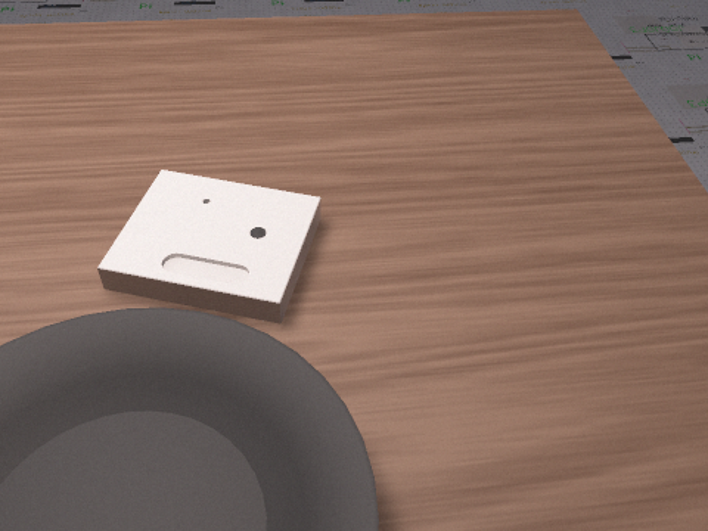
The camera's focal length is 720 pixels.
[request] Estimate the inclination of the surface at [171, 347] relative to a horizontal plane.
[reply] About 30°
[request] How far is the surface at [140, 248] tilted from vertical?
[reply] About 90°
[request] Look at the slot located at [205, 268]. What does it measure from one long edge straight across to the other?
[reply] About 1.4 centimeters
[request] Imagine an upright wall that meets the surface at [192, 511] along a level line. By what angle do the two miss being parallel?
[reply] About 90°
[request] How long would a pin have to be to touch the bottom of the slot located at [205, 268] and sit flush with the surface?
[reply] About 0.3 centimeters
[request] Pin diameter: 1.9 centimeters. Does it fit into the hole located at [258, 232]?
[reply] No
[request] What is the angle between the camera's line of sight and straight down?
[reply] About 44°
